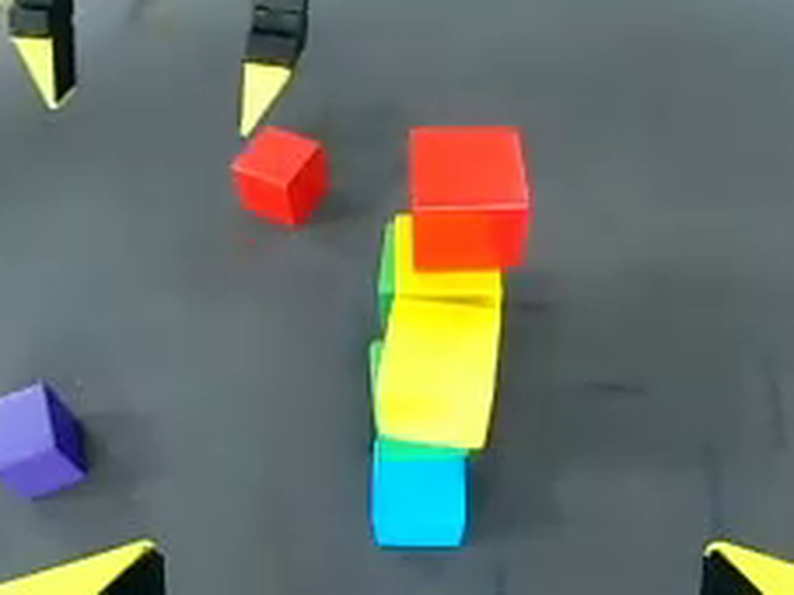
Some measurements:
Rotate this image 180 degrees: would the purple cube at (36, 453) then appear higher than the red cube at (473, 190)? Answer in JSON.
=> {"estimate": "yes"}
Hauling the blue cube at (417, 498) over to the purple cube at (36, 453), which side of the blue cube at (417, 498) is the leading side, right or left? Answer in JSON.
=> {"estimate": "left"}
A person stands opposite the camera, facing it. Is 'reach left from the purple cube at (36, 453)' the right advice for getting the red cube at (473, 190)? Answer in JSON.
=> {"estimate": "yes"}
